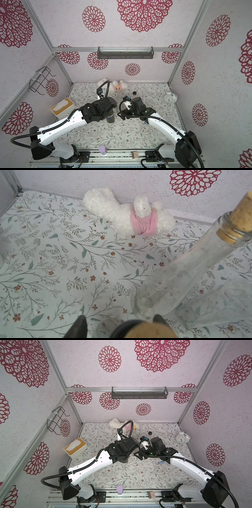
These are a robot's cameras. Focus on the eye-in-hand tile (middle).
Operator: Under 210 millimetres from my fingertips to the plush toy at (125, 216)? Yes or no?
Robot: No.
